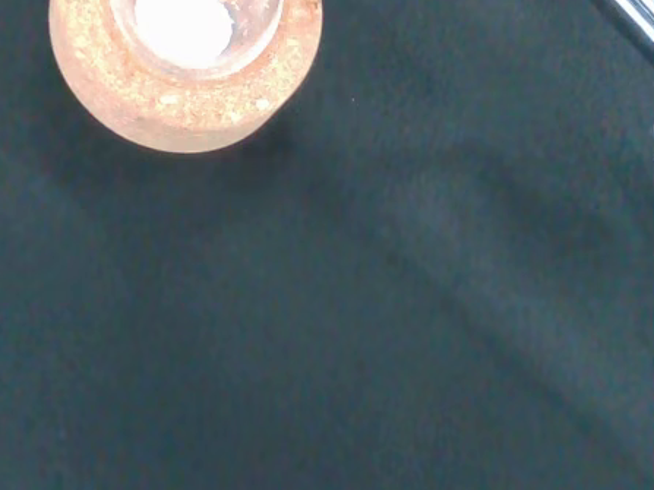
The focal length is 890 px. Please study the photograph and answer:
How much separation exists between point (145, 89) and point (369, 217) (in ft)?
0.292

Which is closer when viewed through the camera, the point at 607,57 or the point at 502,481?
the point at 502,481

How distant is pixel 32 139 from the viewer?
0.878 ft

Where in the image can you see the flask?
(188,9)

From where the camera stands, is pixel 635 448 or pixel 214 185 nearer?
pixel 214 185

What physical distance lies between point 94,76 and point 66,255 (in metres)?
0.054

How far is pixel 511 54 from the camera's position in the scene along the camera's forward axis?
0.333 metres

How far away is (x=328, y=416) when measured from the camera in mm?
286

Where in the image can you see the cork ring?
(179, 107)

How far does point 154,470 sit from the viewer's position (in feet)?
0.867

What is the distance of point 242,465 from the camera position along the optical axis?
10.78 inches

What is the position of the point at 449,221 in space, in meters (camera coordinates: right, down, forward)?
(0.043, -0.008, 0.313)

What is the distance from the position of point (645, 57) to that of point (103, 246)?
0.719 ft

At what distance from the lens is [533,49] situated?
336mm

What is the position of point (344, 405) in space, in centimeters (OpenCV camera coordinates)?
(0.6, 5.2, 28.9)

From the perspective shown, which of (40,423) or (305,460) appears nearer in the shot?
(40,423)

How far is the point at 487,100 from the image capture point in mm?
326

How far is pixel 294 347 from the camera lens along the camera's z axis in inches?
11.26

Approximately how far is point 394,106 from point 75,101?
108mm
